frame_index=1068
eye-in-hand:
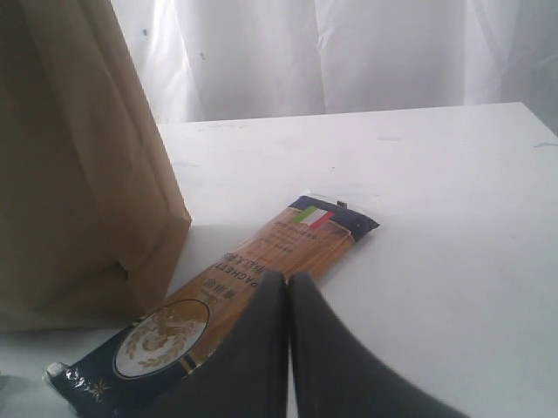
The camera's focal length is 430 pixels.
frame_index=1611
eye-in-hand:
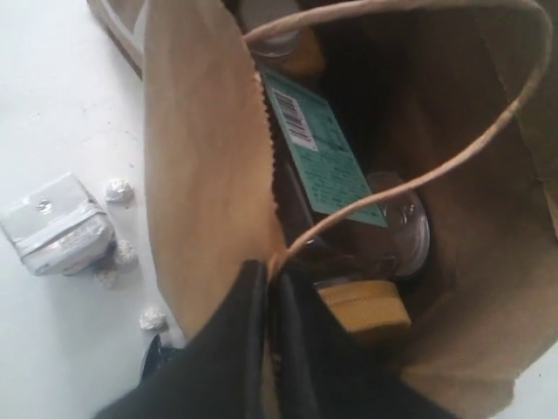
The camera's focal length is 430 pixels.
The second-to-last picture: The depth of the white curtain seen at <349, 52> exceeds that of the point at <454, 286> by thirty-eight centimetres.
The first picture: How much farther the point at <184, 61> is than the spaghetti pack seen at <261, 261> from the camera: forty-two centimetres.
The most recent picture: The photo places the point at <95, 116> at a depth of thirty-seven centimetres.
